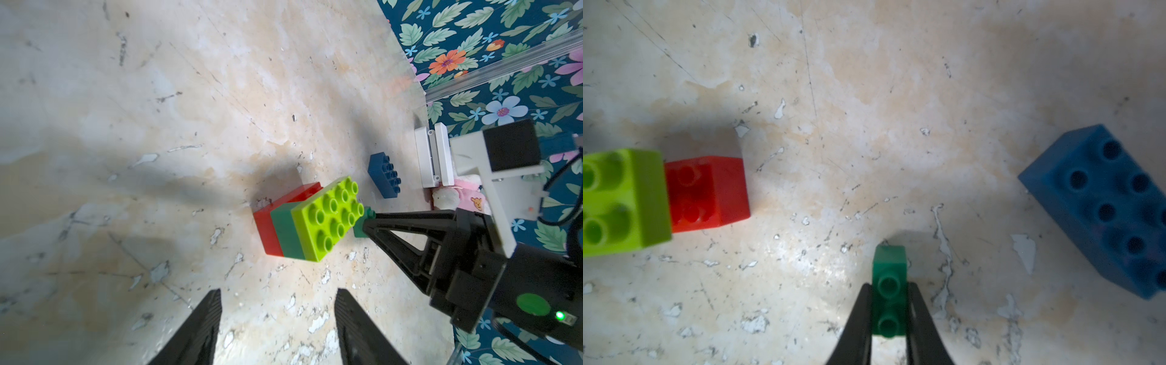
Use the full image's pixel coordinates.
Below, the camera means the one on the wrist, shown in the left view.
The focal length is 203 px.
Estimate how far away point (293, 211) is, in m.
0.12
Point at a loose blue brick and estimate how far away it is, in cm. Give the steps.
Pixel: (384, 173)
Edges: (372, 154), (396, 197)
Apparent size = √((396 − 372)² + (197 − 154)²) = 49 px
Actual size ≈ 7.3 cm
Depth = focal length × actual size / apparent size = 203 × 7.3 / 49 = 30.2 cm
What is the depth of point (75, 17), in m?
0.10
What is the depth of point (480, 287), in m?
0.14
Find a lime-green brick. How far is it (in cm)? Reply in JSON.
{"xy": [327, 218], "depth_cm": 12.8}
